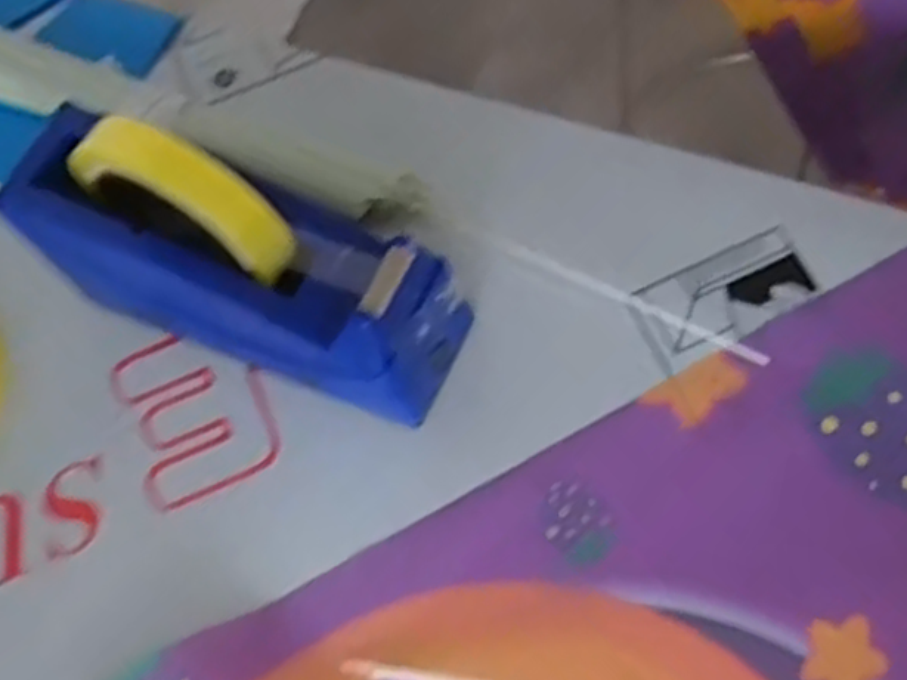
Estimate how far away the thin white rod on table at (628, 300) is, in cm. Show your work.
Edge pixels: (453, 222), (767, 365)
True size ≈ 17.9 cm
Size in pixels = √((767 - 453)² + (365 - 222)²) = 345 px
Focal length ≈ 990 px
Depth = focal length × true size / size in pixels = 990 × 17.9 / 345 = 51.4 cm
